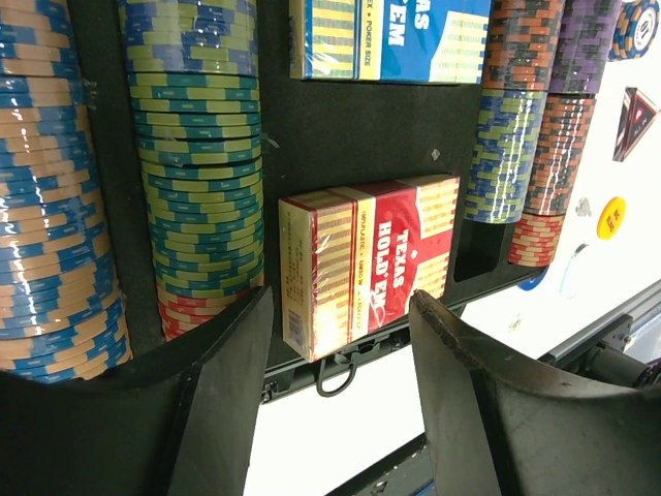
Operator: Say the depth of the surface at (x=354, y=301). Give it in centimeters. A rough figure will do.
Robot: ~17 cm
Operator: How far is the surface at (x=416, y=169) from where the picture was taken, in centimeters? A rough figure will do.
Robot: ~19 cm
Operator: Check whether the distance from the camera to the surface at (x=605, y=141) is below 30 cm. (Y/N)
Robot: N
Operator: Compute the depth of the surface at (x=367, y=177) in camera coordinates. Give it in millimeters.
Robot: ~173 mm
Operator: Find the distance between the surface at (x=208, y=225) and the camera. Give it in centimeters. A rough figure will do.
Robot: ~13 cm
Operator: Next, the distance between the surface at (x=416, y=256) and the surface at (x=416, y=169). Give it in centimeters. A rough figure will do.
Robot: ~4 cm
